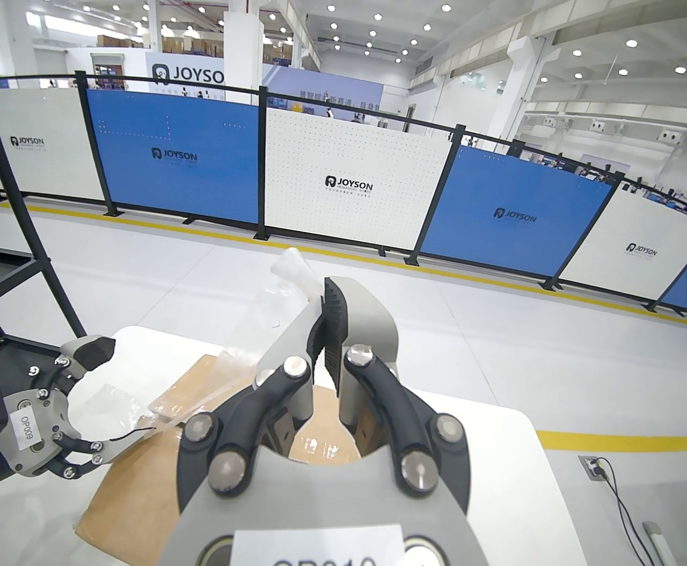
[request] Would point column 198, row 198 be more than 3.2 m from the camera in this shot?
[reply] No.
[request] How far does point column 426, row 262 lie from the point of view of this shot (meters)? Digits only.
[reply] 2.45
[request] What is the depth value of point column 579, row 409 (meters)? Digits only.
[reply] 1.36
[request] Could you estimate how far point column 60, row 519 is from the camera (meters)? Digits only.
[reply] 0.34
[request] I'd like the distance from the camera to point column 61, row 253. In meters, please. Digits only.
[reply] 1.73
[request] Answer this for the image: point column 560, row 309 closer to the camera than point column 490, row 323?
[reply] No.
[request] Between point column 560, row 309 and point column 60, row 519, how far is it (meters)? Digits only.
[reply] 2.99
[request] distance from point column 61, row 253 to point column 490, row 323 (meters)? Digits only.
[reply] 3.09
